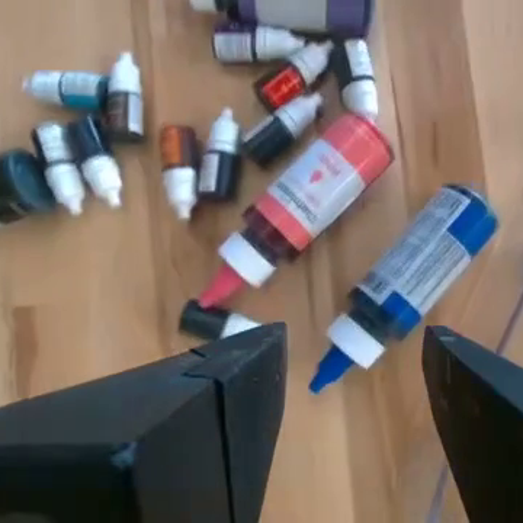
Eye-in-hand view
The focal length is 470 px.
Query: Which has less clearance from the photo's bottom edge, the red-labelled bottle seen at [307, 195] or the blue-labelled bottle seen at [414, 284]?
Result: The blue-labelled bottle
Query: To find the blue-labelled bottle seen at [414, 284] in the image after spotting the red-labelled bottle seen at [307, 195], should I look left or right?
Result: Right
Query: Tap the tiny bottles seen at [179, 150] on its side nearest the blue-labelled bottle seen at [414, 284]. Does it scoot left or right as the camera sees it?
Result: Left
Query: Printed on a clear overhead transparency and flipped over, which side of the tiny bottles seen at [179, 150] would the red-labelled bottle seen at [307, 195] show up on, right or left?
Result: Left
